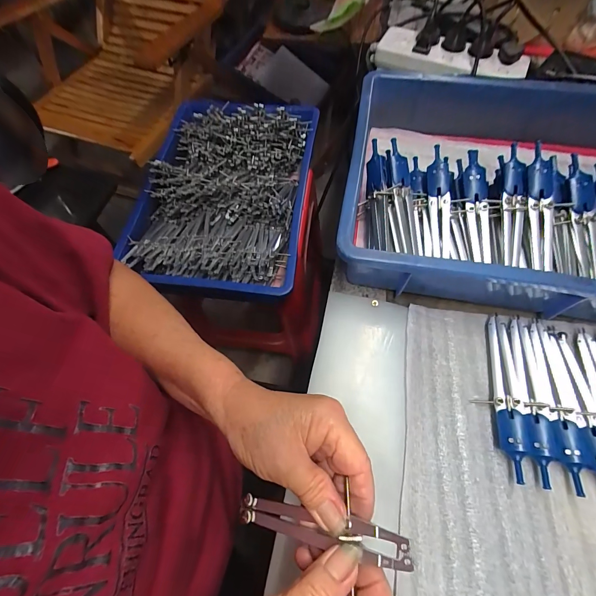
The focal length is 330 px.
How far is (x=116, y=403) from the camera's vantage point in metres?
0.21

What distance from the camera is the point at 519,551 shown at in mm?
256

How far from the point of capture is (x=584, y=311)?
1.111 feet

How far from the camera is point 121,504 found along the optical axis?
190 millimetres

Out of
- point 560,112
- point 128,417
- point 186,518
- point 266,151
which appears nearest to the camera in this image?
point 128,417

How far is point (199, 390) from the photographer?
0.728ft

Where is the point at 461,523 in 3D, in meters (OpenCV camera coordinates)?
(0.132, 0.182, 0.264)

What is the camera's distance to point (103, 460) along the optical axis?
7.34 inches

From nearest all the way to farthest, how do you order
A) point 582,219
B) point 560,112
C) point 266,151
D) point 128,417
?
point 128,417 → point 582,219 → point 560,112 → point 266,151

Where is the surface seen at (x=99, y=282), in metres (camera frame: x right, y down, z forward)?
(-0.158, -0.012, 0.257)

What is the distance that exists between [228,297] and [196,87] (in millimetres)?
896

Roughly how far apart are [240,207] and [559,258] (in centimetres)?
45.6

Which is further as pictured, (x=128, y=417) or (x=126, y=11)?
(x=126, y=11)

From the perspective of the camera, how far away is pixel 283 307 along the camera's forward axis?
2.418 feet

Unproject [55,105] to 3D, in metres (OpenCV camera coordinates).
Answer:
(-0.858, -0.680, 1.150)

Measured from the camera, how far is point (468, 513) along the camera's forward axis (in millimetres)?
267

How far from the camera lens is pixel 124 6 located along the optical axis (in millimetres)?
1206

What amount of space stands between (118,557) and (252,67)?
1.80 meters

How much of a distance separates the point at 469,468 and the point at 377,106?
429 millimetres

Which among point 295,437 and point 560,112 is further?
point 560,112

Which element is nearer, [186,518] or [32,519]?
[32,519]

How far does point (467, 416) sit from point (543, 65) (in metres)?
0.57

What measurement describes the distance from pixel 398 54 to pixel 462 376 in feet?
1.67
